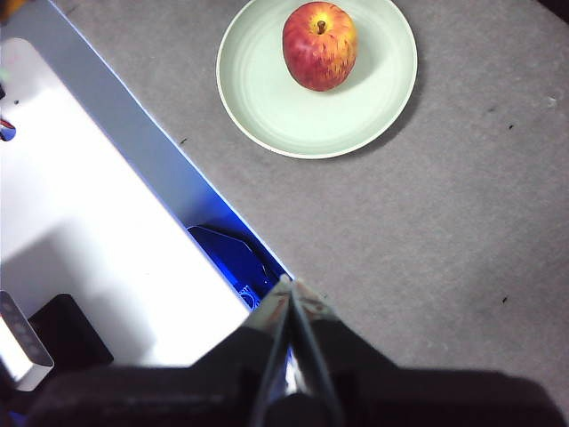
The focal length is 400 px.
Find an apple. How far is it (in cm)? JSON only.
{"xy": [318, 31], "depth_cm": 35.6}
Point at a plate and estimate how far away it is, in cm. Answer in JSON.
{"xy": [295, 120], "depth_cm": 41.6}
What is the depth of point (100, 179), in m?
0.422
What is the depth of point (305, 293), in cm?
11.8
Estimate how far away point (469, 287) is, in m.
0.369
